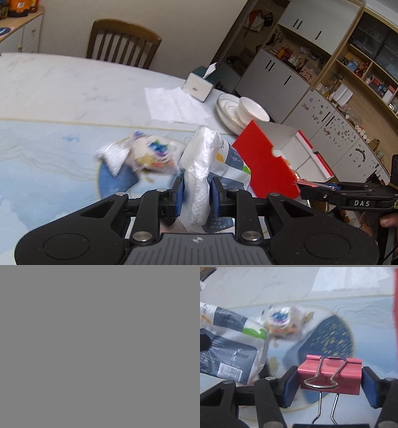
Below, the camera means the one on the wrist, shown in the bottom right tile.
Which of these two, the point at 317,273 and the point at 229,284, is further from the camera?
the point at 229,284

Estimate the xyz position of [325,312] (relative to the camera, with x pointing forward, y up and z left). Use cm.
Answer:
(41.1, 7.6, -5.7)

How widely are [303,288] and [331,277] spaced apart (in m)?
0.08

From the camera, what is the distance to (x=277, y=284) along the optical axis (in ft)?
1.77

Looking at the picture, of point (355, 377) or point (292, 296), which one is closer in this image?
point (355, 377)

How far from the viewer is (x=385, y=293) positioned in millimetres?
393

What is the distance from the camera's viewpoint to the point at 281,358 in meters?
0.37

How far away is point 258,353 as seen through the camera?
224 mm

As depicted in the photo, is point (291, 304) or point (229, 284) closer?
point (291, 304)

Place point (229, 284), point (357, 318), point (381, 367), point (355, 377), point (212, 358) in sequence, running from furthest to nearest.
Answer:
point (229, 284)
point (357, 318)
point (381, 367)
point (212, 358)
point (355, 377)

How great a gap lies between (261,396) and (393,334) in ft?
1.00

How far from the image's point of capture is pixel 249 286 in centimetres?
58.8

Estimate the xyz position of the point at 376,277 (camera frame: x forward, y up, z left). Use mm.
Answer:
(432, 173, -190)

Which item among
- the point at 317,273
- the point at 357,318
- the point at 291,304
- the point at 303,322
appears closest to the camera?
the point at 357,318

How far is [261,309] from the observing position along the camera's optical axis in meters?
0.49

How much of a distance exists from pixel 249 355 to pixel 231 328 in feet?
0.12

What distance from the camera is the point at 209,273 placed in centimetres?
78.1

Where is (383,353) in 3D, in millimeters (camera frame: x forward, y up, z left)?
(309, -12, -143)

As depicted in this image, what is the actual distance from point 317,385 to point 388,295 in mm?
339

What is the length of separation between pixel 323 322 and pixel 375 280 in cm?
17.6

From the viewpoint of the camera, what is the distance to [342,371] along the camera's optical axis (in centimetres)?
13.4

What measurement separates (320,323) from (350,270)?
19.7cm

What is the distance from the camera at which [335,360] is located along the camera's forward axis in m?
0.15
